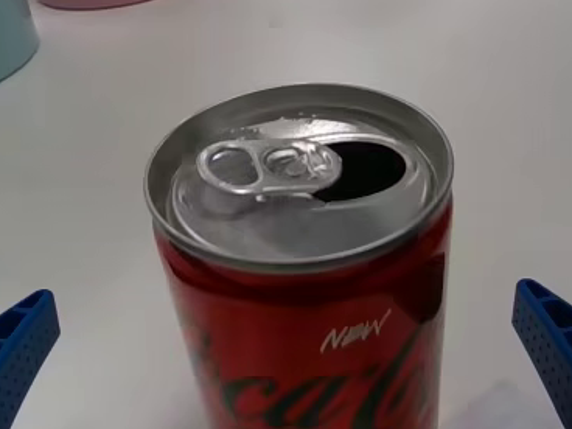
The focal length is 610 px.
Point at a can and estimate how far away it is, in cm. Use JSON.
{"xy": [305, 333], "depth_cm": 9.2}
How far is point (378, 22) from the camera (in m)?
0.41
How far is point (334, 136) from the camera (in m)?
0.11
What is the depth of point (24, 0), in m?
0.41
